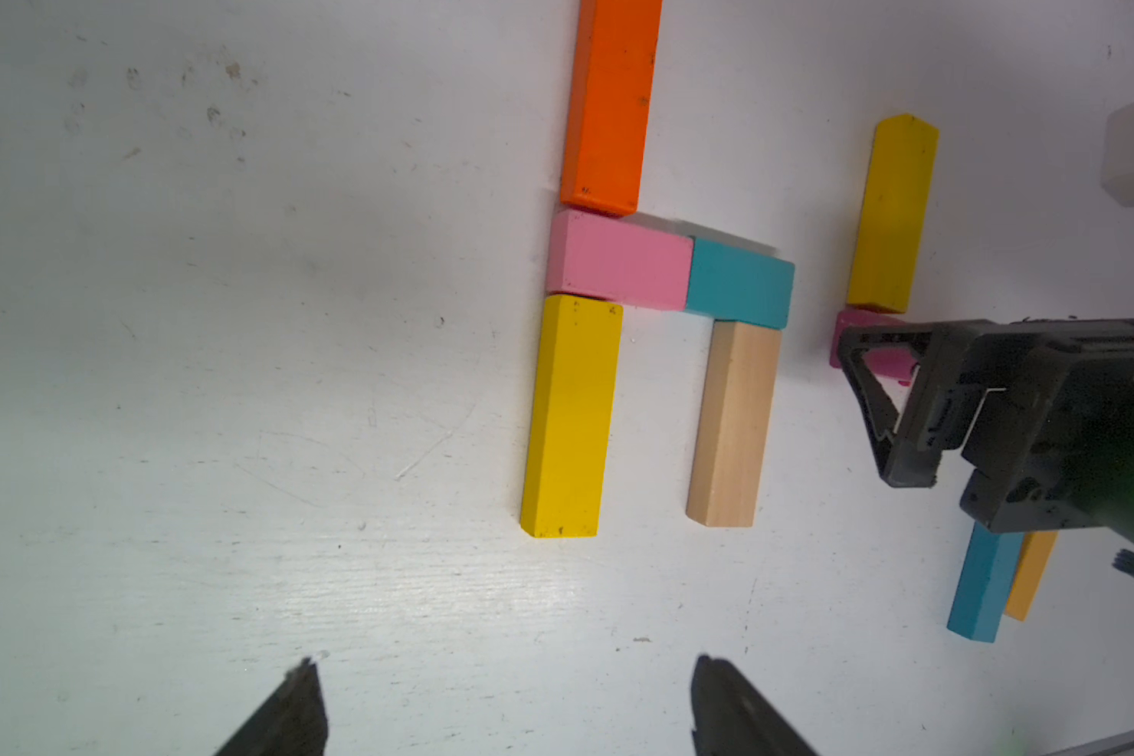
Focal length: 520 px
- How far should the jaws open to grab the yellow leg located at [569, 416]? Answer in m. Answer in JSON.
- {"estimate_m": 0.032}
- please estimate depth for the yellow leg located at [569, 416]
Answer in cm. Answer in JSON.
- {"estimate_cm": 20.1}
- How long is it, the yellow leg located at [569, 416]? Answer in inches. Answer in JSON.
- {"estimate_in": 3.5}
